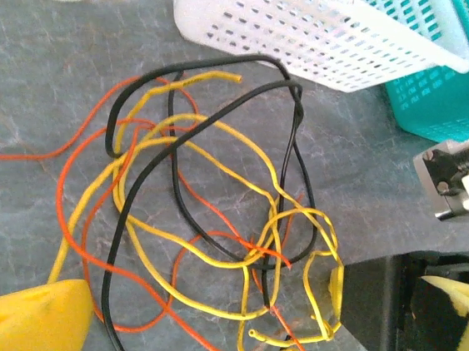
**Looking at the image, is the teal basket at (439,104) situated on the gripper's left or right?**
right

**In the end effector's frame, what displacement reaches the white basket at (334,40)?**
5.8 centimetres right; 5.7 centimetres up; 17.8 centimetres forward

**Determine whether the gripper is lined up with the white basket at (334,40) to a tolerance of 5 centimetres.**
no

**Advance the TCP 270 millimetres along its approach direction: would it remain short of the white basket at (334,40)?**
no

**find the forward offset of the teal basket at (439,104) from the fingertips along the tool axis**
~24.8 centimetres

